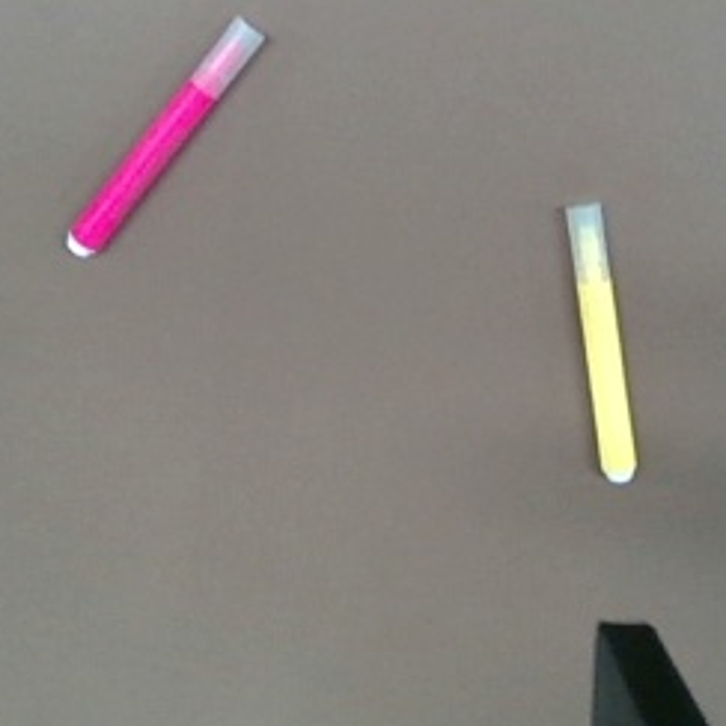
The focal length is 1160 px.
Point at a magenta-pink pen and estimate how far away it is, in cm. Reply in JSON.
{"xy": [200, 90], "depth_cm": 51.5}
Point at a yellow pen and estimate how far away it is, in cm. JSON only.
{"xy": [584, 215], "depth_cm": 52.0}
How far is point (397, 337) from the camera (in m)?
0.54
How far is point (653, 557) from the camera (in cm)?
55.2
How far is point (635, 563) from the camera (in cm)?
55.3
